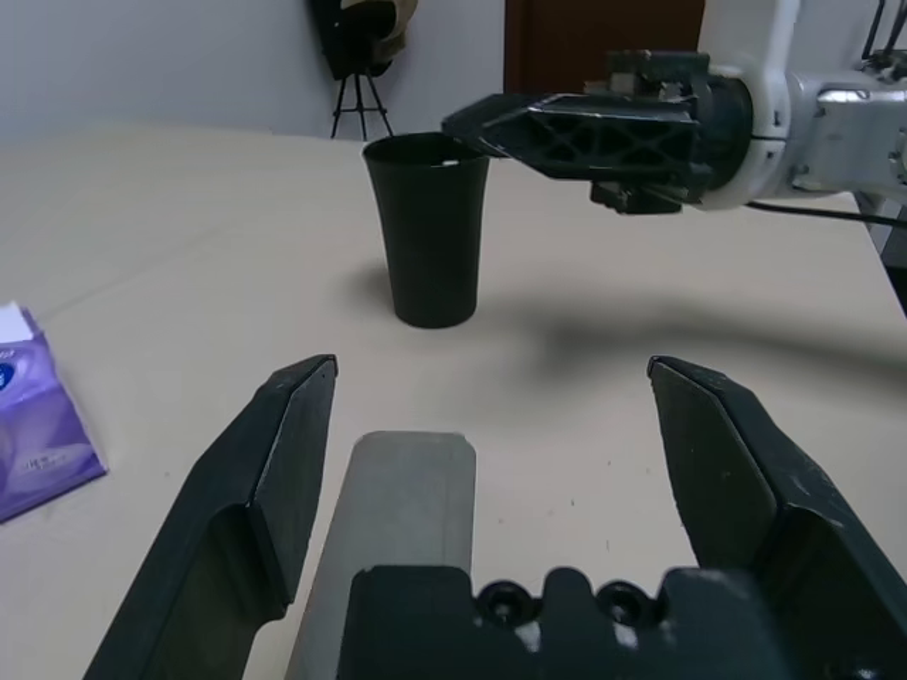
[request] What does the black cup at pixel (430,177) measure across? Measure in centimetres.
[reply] About 6.2 centimetres
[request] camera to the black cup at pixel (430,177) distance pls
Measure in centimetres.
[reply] About 31.8 centimetres
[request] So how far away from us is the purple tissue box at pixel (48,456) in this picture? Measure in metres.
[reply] About 0.255 metres
